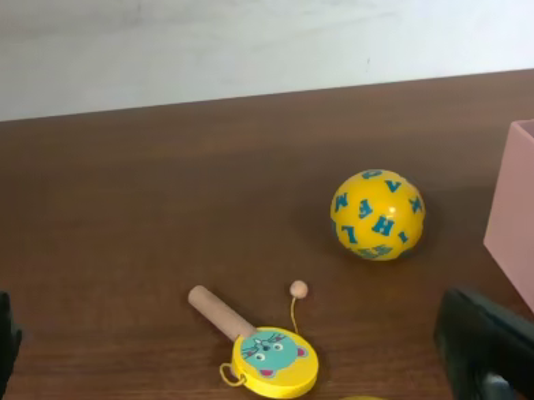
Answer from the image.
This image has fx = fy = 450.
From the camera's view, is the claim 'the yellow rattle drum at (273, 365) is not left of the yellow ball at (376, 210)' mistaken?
yes

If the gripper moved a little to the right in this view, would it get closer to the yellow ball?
yes

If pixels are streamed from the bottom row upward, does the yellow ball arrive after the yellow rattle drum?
yes

